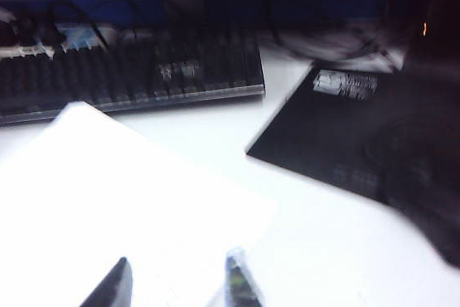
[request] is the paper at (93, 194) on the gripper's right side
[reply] no
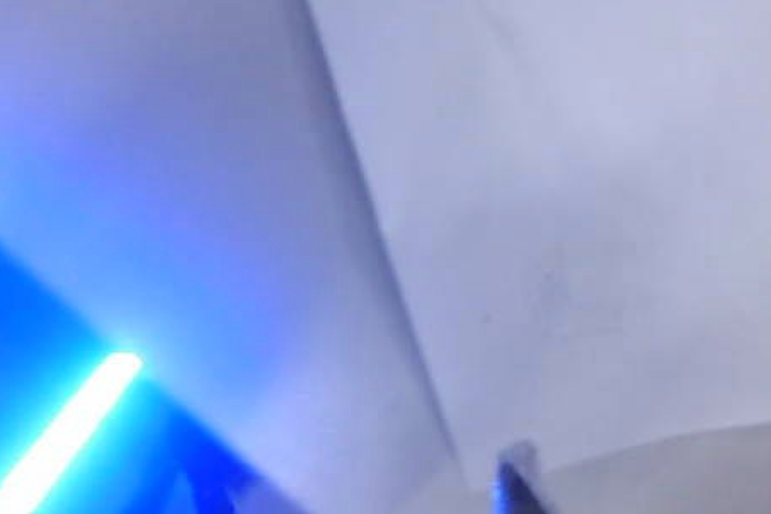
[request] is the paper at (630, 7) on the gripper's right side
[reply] yes
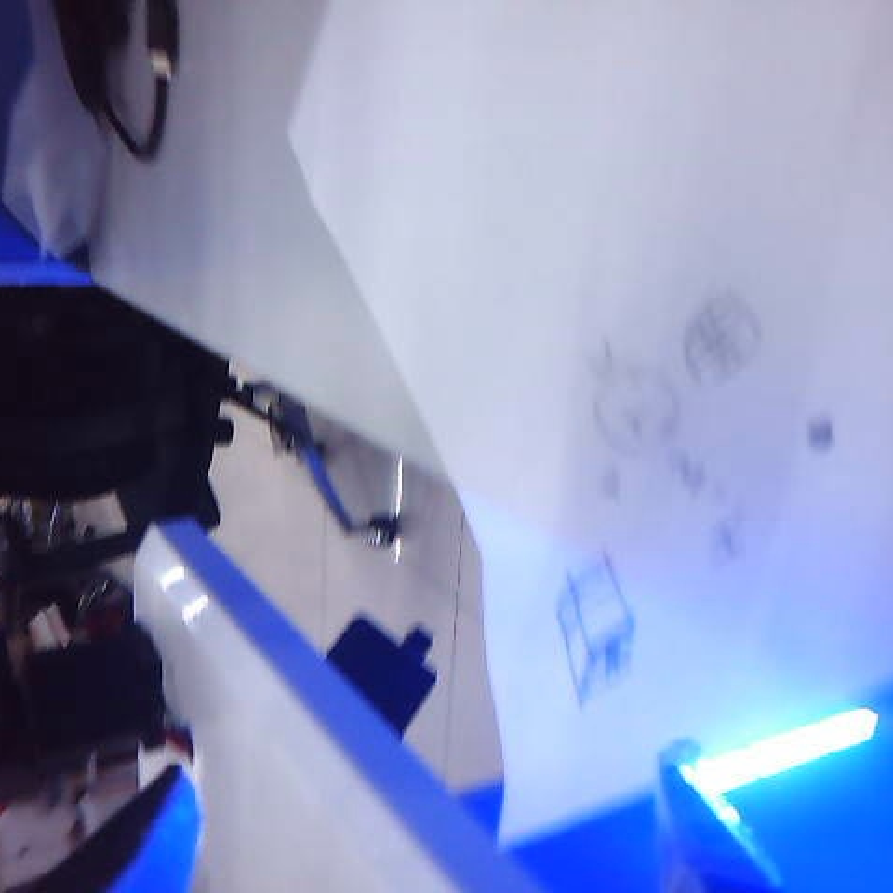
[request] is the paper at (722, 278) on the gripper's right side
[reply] yes
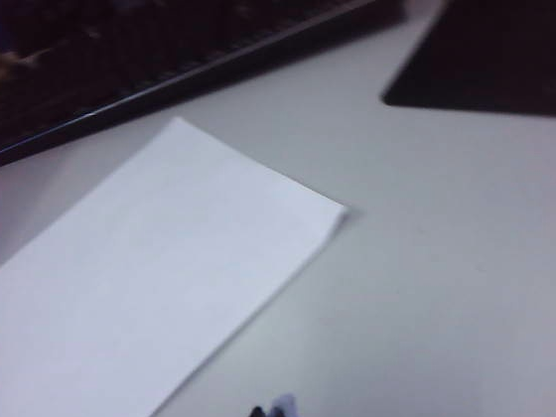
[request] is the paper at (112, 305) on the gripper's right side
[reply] no
